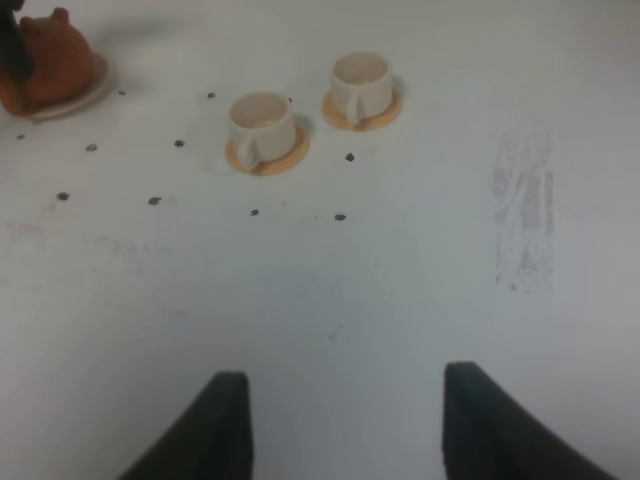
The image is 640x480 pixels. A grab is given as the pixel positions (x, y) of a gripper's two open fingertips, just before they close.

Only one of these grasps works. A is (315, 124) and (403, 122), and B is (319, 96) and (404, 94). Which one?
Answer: B

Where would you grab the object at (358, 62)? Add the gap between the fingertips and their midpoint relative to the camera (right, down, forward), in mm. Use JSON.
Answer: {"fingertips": [[325, 110], [395, 79]], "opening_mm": 76, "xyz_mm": [40, -138, 559]}

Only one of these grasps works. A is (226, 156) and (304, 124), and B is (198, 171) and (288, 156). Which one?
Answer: A

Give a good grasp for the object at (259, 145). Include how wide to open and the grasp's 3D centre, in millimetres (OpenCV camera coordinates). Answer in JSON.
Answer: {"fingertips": [[221, 148], [308, 131]], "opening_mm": 78, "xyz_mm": [-47, -91, 531]}

